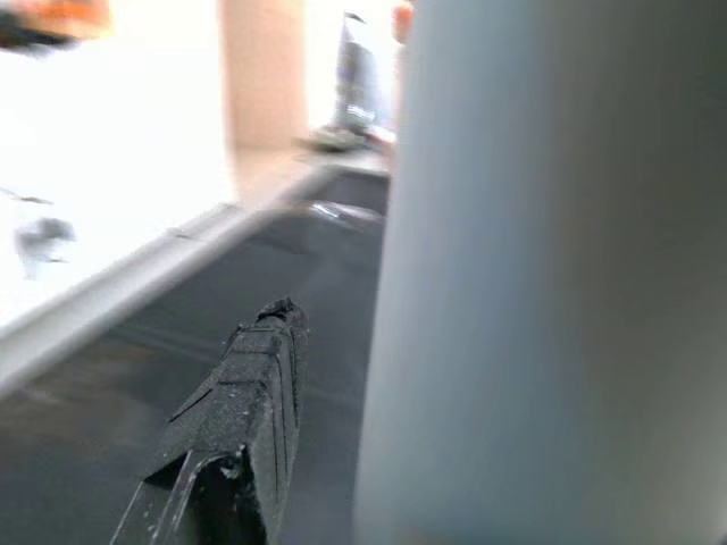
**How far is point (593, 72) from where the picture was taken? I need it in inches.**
1.8 in.

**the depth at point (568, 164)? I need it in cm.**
4.8 cm.

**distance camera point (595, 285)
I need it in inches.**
1.8 in.

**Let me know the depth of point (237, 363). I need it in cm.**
7.7 cm.

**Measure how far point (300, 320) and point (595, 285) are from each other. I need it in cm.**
5.8 cm.

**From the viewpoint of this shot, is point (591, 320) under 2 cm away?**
No.

